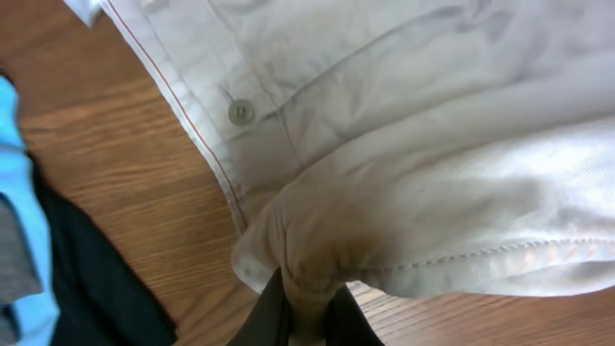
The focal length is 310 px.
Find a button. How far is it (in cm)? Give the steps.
Location: (240, 111)
Endpoints: (229, 112), (254, 112)
Span in the image = 254 - 229 = 25 px
Actual span ~ 1.7 cm
Distance from the camera = focal length * actual span / span in the image = 310 * 1.7 / 25 = 21.1 cm
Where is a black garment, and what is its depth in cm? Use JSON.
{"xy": [111, 312], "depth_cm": 22.8}
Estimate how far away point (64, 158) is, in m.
0.217
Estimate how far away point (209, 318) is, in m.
0.249
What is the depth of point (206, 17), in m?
0.204
